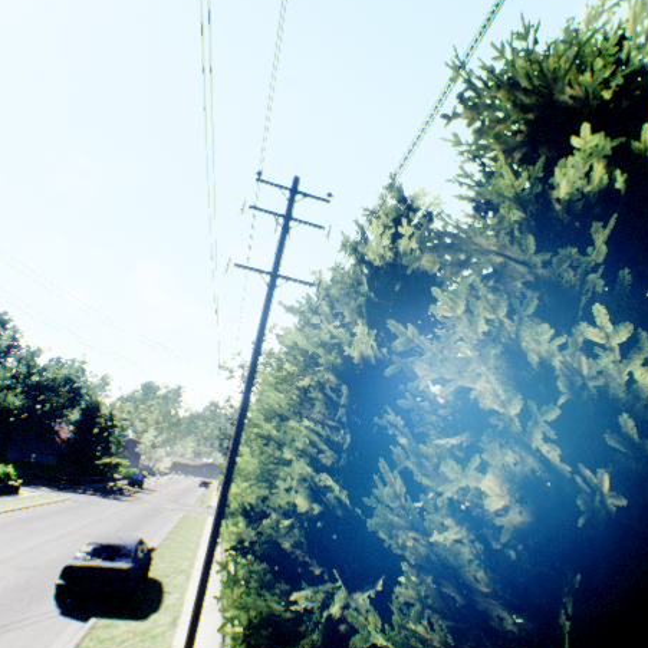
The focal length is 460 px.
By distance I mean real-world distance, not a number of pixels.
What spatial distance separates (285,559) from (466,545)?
687cm

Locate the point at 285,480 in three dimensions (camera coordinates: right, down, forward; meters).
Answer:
(-0.70, 3.04, 8.83)

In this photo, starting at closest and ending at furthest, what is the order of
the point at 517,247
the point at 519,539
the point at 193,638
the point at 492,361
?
the point at 492,361 → the point at 519,539 → the point at 517,247 → the point at 193,638

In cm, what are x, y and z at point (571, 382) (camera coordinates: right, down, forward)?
(150, 36, 263)

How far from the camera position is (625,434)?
89.3 inches

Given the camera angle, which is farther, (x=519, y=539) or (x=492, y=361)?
(x=519, y=539)

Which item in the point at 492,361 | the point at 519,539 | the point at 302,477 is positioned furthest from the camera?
the point at 302,477

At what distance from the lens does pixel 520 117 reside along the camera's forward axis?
4092mm

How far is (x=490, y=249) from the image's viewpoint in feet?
12.2

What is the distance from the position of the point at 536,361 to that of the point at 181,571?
19.3m

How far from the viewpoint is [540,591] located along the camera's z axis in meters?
2.72

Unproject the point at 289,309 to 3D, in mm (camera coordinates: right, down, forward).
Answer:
(-1476, -615, 21648)

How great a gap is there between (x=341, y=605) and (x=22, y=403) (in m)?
55.0

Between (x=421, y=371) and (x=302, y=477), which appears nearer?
(x=421, y=371)

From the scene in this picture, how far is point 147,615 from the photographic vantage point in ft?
41.1

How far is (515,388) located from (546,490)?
0.66 metres

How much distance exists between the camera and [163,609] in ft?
43.3

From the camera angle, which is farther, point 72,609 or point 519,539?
point 72,609

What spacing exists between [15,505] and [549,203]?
3616cm

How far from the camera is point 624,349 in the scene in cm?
277

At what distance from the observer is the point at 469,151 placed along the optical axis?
499 centimetres

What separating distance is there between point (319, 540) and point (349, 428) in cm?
215

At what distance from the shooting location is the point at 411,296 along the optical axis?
9.49 meters
